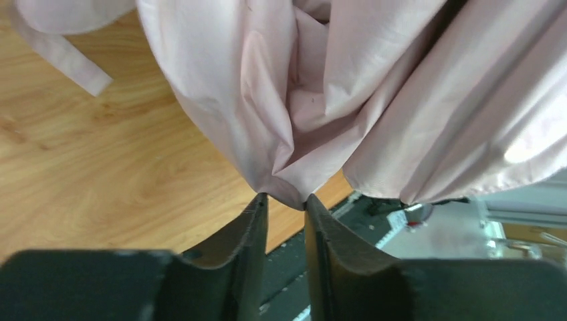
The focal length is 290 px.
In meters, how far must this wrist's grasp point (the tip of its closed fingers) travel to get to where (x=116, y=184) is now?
0.29

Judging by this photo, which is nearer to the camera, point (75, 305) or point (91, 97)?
point (75, 305)

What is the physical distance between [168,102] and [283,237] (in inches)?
10.38

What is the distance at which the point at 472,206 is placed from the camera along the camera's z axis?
0.77 metres

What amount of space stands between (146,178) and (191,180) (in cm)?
5.6

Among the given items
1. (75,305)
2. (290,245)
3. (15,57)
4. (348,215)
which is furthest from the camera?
(348,215)

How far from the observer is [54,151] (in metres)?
0.32

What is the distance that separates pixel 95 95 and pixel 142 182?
0.12m

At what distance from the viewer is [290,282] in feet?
1.51

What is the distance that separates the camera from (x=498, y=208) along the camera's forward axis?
79.1 cm

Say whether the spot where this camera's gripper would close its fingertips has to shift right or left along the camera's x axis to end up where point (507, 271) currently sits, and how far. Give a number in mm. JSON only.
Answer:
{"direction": "right", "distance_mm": 27}

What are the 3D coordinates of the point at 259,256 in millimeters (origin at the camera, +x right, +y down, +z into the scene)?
(-11, 36, 110)

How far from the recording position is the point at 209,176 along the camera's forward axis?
410 millimetres

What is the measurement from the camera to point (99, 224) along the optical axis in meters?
0.34

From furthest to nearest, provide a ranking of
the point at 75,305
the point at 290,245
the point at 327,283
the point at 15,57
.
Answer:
the point at 290,245, the point at 15,57, the point at 327,283, the point at 75,305

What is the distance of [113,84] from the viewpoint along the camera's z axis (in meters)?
0.35

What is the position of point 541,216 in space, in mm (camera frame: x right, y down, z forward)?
(630, 132, 712)

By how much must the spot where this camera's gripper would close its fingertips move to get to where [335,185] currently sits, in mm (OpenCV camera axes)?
(88, 23, 379)

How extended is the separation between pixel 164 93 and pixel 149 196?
137mm

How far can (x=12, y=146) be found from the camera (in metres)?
0.30

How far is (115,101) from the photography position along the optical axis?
0.35 meters

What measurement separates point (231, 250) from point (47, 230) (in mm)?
345

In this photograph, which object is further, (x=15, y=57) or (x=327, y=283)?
(x=15, y=57)

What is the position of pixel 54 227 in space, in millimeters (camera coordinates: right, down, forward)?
(-259, 70, 315)

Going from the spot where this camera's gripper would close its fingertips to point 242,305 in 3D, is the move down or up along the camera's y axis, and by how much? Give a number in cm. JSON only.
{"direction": "down", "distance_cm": 1.7}

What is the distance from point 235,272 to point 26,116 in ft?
1.23

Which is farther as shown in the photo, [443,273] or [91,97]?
[91,97]
